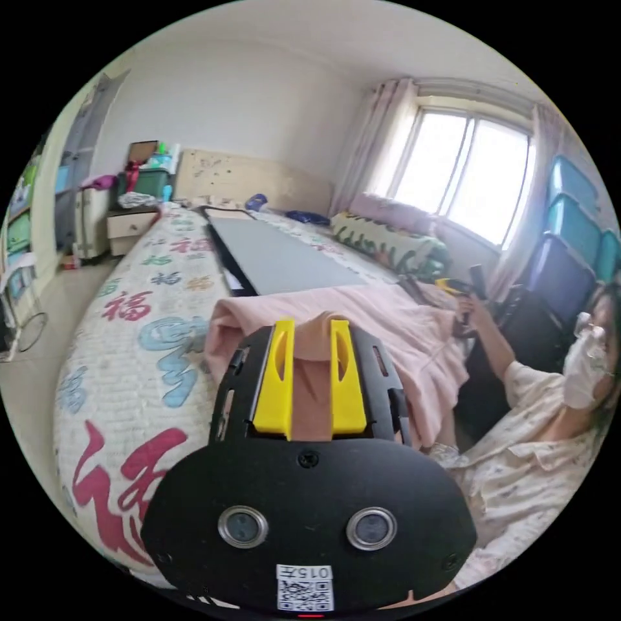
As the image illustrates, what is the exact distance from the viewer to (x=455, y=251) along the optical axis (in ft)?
5.11

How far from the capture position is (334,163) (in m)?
2.47

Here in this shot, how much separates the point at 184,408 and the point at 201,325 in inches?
8.04

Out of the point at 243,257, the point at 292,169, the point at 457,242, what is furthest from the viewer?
the point at 292,169

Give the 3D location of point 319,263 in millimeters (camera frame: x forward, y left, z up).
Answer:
(904, -23, 273)

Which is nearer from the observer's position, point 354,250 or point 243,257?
point 243,257

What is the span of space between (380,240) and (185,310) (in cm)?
157.2

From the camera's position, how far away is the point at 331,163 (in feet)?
8.06

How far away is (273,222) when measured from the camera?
1.75 m

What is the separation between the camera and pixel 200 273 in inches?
21.24

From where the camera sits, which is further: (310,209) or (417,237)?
(310,209)

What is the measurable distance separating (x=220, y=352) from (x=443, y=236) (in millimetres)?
2318

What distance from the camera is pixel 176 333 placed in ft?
1.08

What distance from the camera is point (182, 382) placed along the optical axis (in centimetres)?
25.6

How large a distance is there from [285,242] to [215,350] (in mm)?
952

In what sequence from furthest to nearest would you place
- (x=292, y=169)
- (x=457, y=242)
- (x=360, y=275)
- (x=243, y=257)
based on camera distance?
(x=292, y=169)
(x=457, y=242)
(x=360, y=275)
(x=243, y=257)

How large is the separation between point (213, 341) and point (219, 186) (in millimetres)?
2643

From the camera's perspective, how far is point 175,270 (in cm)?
52.3

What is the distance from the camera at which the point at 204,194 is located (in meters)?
1.83

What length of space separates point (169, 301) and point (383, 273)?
127.8 cm

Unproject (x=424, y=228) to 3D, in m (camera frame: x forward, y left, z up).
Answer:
(1.303, -0.953, 0.776)

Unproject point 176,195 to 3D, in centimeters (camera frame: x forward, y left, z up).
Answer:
(161.6, 179.1, 157.9)

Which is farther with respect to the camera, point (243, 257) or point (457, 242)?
point (457, 242)
